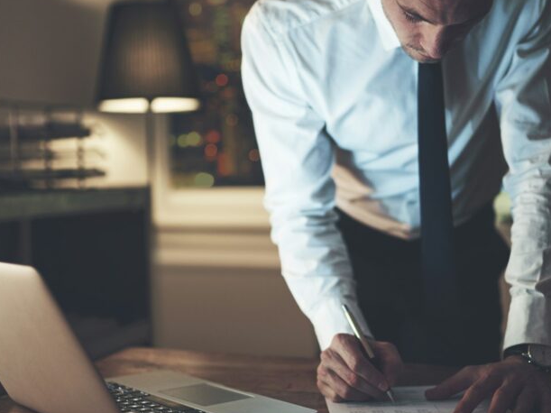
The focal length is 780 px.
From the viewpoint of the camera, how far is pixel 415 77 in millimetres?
1374

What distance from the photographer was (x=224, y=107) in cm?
353

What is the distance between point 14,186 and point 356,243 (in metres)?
1.03

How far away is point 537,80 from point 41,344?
91 centimetres

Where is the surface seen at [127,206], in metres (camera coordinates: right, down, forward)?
(-0.51, 0.00, 2.75)

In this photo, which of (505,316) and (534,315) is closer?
(534,315)

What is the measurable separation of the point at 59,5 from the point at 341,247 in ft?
6.81

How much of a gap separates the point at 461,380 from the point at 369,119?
600 millimetres

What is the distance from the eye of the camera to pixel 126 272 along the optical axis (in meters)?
2.95

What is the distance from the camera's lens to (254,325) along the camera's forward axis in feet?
11.0

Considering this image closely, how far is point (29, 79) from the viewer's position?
2.87 m

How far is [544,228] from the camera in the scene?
1.20 metres

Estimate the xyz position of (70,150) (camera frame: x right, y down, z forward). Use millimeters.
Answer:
(-797, -220, 3091)

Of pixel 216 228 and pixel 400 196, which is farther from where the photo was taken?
pixel 216 228

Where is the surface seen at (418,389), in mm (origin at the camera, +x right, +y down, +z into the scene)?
(189, 240, 1010)

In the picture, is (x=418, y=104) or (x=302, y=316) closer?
(x=418, y=104)

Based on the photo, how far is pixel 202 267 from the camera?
11.2 ft

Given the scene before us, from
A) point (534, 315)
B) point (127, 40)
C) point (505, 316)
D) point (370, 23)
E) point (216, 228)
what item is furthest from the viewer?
point (216, 228)

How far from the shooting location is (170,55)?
9.24 feet

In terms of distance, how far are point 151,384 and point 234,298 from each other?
2337 millimetres

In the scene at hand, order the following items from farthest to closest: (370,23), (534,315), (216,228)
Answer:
(216,228) > (370,23) > (534,315)

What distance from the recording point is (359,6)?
4.36ft

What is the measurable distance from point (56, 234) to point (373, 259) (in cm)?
134
